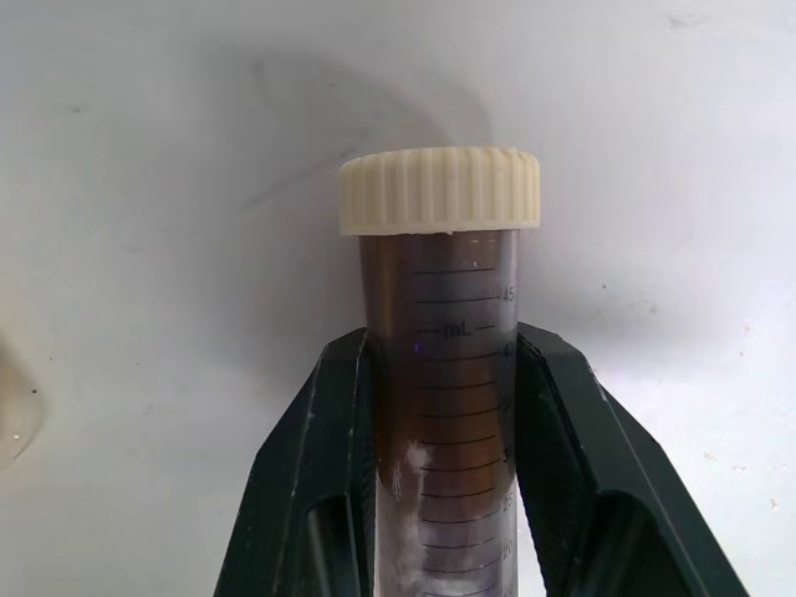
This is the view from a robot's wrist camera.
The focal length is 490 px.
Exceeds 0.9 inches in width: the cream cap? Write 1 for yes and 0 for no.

0

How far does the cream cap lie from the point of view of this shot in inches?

Roughly 2.8 inches

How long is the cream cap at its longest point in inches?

Roughly 1.2 inches

